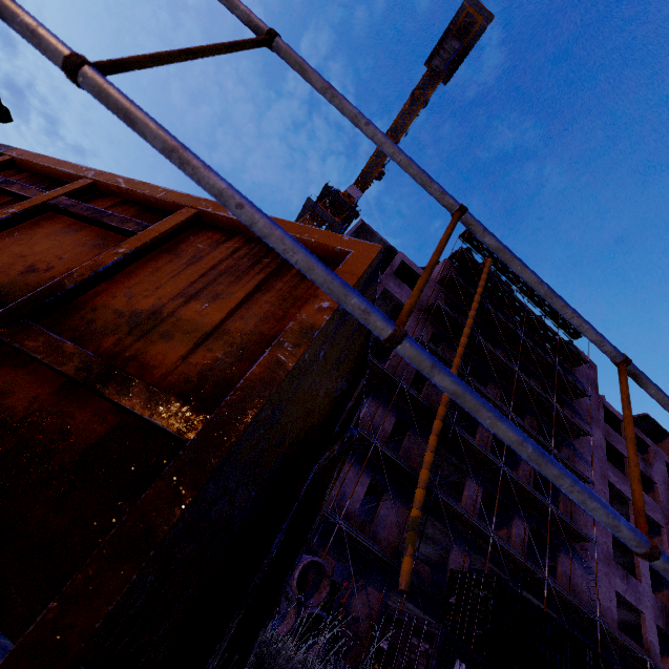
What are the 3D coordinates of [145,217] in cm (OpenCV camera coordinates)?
(-101, -62, 181)

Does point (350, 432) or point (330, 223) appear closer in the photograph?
point (350, 432)

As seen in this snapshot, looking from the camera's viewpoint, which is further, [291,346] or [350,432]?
[350,432]

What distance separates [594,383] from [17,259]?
41.9m

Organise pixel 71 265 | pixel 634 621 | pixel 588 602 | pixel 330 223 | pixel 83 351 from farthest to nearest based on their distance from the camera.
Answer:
pixel 330 223, pixel 634 621, pixel 588 602, pixel 71 265, pixel 83 351

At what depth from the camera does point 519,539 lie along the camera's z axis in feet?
66.4

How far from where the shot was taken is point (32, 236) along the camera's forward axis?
1657 mm

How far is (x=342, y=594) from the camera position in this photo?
669 inches

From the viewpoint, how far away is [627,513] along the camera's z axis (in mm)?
29331

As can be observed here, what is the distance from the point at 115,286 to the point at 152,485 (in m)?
0.96

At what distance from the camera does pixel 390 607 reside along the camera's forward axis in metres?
11.9

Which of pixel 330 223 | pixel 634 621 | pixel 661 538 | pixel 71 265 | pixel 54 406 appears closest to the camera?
pixel 54 406

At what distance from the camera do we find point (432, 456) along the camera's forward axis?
656 inches

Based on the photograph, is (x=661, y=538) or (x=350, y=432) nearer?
(x=350, y=432)

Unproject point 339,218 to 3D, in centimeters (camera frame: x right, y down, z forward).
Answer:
(71, -1475, 4296)

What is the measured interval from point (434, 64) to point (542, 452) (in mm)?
45664

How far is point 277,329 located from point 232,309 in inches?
8.5

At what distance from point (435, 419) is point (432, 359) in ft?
68.7

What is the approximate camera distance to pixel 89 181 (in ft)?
6.50

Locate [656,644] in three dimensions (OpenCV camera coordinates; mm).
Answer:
(20899, 20072, 21678)

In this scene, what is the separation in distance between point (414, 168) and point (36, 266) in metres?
1.65

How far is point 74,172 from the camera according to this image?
2.03 metres

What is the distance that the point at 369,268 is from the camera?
143 centimetres
